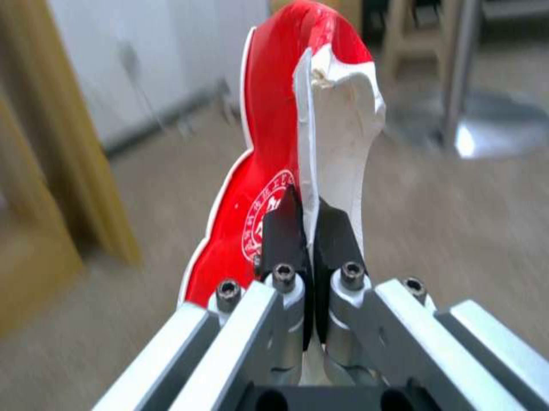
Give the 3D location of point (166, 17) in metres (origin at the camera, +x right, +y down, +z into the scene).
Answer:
(-0.568, -0.714, 1.409)

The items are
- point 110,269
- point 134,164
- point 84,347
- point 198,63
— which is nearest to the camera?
point 84,347

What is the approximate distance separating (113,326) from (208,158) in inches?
25.06

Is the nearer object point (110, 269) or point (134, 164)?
point (110, 269)

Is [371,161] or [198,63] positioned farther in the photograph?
[198,63]

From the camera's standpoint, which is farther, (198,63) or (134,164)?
(198,63)

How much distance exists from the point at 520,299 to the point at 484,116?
0.672m

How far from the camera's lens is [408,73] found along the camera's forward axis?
4.928ft

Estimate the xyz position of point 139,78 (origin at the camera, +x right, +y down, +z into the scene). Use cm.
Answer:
(-67.1, -45.6, 134.5)

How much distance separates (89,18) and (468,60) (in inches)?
57.09

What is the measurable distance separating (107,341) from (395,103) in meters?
1.210

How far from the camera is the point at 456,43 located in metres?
0.877

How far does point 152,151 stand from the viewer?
124.8cm

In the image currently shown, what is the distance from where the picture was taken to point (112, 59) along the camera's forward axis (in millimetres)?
1236

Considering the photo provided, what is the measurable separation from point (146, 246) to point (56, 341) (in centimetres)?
24.5

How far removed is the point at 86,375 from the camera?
0.496m

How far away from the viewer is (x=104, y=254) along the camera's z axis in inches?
29.29

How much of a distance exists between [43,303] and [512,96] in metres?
1.591

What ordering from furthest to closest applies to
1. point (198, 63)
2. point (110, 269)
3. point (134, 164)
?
point (198, 63) → point (134, 164) → point (110, 269)

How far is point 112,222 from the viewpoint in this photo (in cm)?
64.2

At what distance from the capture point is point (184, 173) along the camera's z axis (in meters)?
1.046

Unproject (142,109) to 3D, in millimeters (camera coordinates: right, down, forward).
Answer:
(-674, -349, 1380)

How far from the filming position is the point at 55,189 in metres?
0.675
